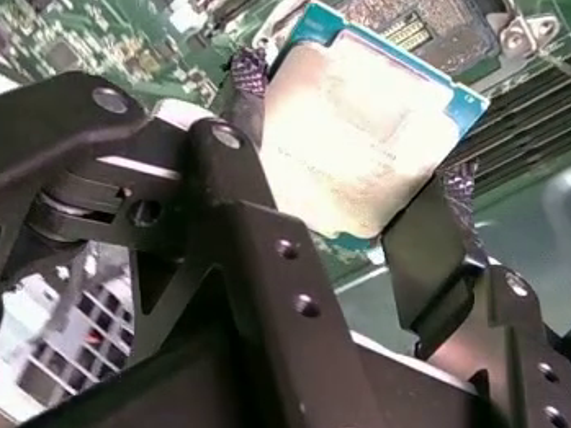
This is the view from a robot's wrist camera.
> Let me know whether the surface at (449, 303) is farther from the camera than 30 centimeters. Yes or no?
No
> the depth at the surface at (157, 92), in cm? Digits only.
27.7
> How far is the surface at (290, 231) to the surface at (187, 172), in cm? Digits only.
2.5
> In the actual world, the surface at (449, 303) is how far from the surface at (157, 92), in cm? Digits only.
18.7
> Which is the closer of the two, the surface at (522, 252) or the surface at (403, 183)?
surface at (403, 183)
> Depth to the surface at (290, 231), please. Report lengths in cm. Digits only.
9.0
